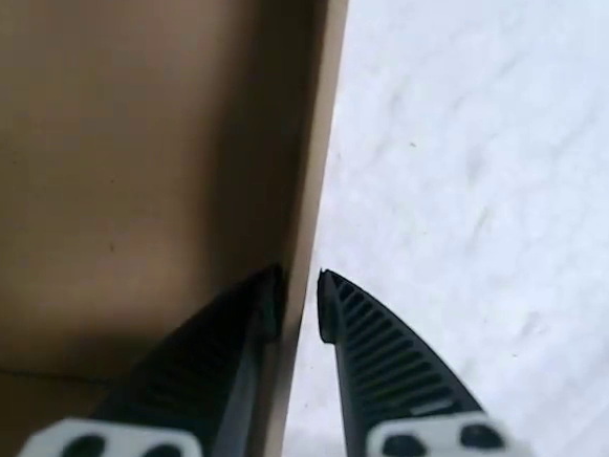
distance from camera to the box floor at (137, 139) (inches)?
Approx. 6.6 in
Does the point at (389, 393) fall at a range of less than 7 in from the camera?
Yes
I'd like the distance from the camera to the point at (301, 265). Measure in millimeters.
Approx. 131 mm
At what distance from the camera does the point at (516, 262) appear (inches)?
Approx. 6.5 in
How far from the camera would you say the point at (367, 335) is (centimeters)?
Approx. 10.8 cm
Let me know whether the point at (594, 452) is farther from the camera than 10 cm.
Yes
